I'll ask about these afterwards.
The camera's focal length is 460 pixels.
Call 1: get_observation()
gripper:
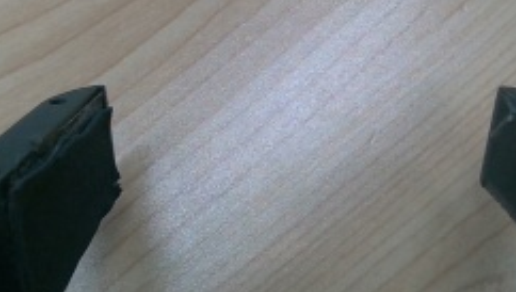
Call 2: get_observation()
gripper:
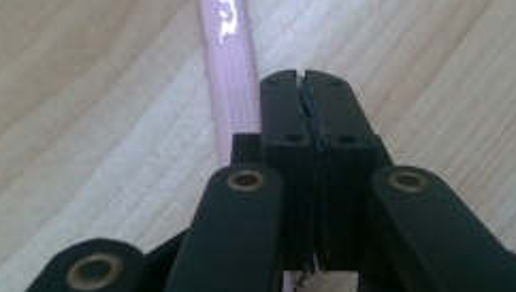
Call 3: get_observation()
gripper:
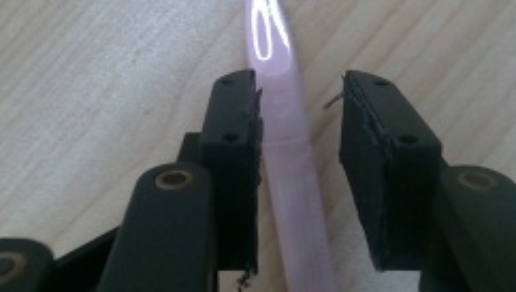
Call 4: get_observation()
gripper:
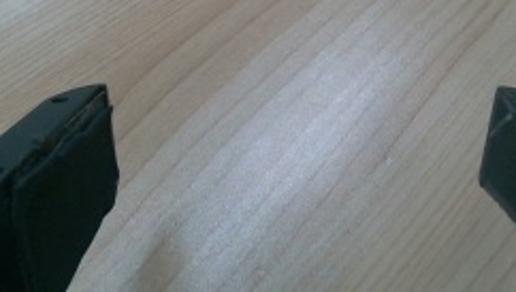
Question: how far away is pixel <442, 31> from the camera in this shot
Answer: 16.1 cm

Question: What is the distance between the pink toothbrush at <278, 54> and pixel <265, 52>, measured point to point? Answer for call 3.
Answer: 0.3 cm

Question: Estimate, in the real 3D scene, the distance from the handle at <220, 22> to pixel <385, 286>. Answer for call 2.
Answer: 8.0 cm

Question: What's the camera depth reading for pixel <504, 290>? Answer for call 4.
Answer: 12.2 cm

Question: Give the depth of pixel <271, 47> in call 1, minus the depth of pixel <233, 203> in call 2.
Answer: 5.3 cm

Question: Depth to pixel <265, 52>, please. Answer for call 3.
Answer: 11.9 cm

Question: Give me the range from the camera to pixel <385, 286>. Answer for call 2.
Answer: 7.7 cm

